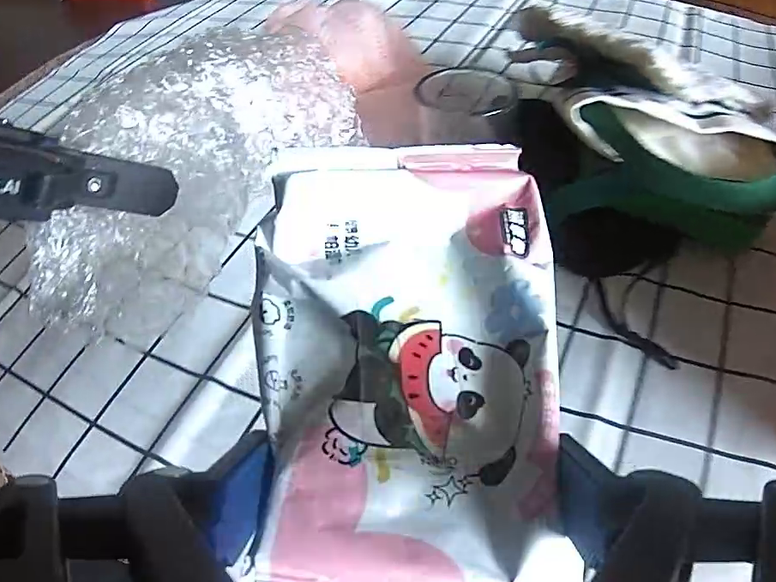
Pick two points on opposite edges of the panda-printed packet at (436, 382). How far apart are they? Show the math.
Actual size ≈ 7.2 cm
Edges: (261, 377), (557, 387)
Apparent size = √((557 − 261)² + (387 − 377)²) = 296 px
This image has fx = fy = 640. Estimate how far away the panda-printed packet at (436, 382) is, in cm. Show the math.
Distance = focal length × actual size ÷ apparent size = 640 × 7.2 ÷ 296 = 15.6 cm
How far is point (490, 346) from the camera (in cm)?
15.9
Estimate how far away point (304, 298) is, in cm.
16.4
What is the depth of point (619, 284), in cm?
31.2
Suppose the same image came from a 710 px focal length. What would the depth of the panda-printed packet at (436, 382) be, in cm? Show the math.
Distance = focal length × actual size ÷ apparent size = 710 × 7.2 ÷ 296 = 17.3 cm
